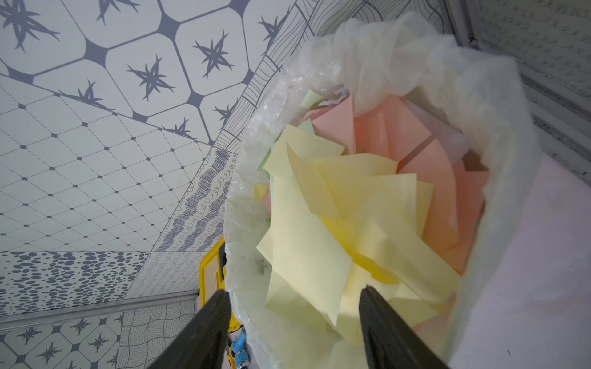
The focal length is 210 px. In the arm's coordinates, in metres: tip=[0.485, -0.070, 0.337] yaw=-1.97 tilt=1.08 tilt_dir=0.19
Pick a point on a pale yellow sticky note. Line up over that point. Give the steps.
Pale yellow sticky note: at (310, 259)
Going straight down, the gripper lands at: (330, 294)
Offset right in the image ~ -0.011 m
Offset up in the image ~ 0.016 m
Image right, in the arm's axes = (cos(yaw), sin(yaw)) = (cos(-1.97), sin(-1.97)) = (-0.389, -0.921)
Image up, in the arm's axes = (-sin(yaw), cos(yaw)) = (0.921, -0.389)
Move = offset right * image right + offset up * image up = -0.011 * (-0.389, -0.921) + 0.016 * (0.921, -0.389) = (0.019, 0.004) m
New position = tip + move = (0.485, -0.070) + (0.019, 0.004) = (0.504, -0.066) m
Distance to move = sqrt(0.019**2 + 0.004**2) = 0.019 m
Lined up already (within 0.02 m)? 0.019 < 0.02, so yes
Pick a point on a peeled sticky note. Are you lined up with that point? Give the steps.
Peeled sticky note: at (261, 187)
Going straight down, the gripper lands at: (330, 294)
Offset right in the image ~ -0.123 m
Offset up in the image ~ 0.096 m
Image right, in the arm's axes = (cos(yaw), sin(yaw)) = (cos(-1.97), sin(-1.97)) = (-0.389, -0.921)
Image up, in the arm's axes = (-sin(yaw), cos(yaw)) = (0.921, -0.389)
Move = offset right * image right + offset up * image up = -0.123 * (-0.389, -0.921) + 0.096 * (0.921, -0.389) = (0.136, 0.076) m
New position = tip + move = (0.485, -0.070) + (0.136, 0.076) = (0.621, 0.006) m
Distance to move = sqrt(0.136**2 + 0.076**2) = 0.156 m
Lined up (within 0.02 m)? 0.156 >= 0.02, so no
